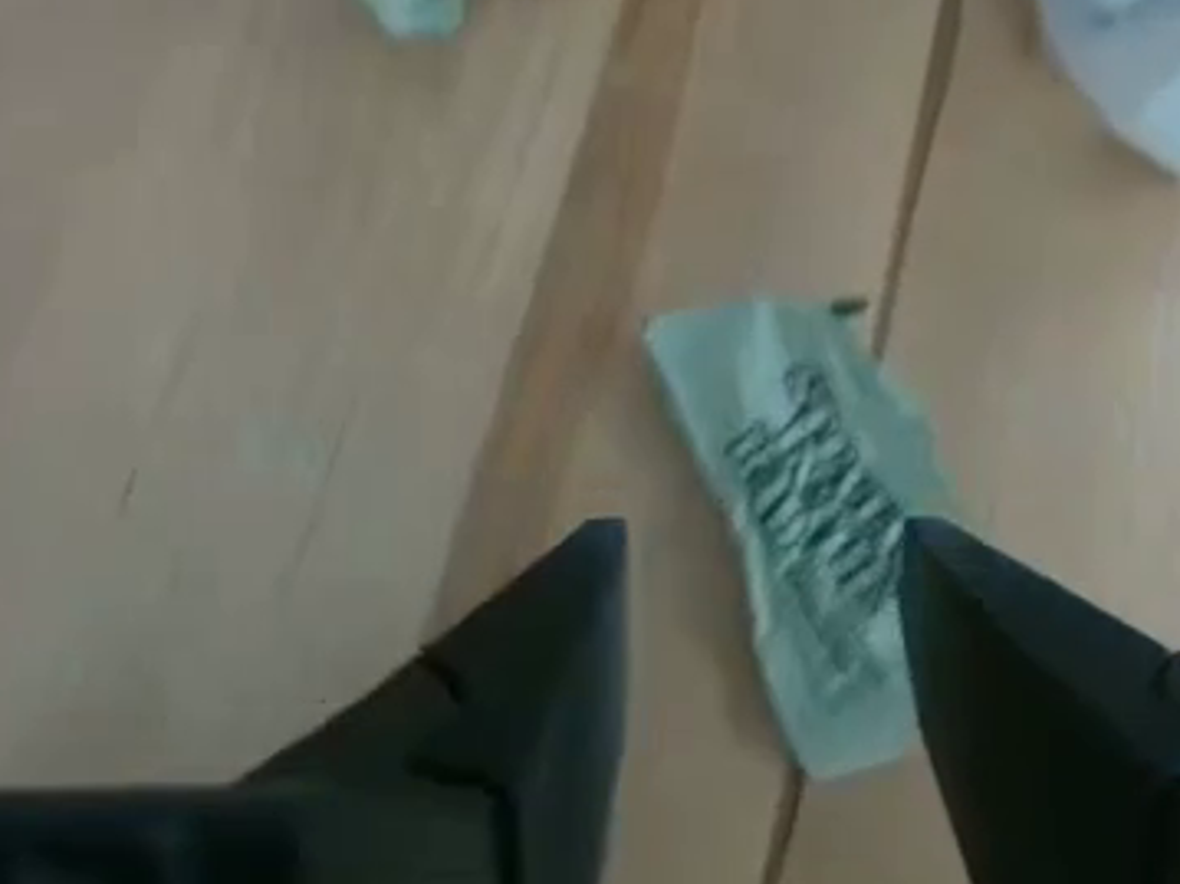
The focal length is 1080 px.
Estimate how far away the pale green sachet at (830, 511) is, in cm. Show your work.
Physical span ~ 5.6 cm
Opposite edges: (758, 301), (912, 745)
Apparent span = sqrt((912 - 758)**2 + (745 - 301)**2) = 470 px
Depth = focal length * physical span / apparent span = 1080 * 5.6 / 470 = 12.9 cm
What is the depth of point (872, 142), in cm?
14.7
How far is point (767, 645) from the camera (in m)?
0.125
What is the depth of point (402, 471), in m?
0.122
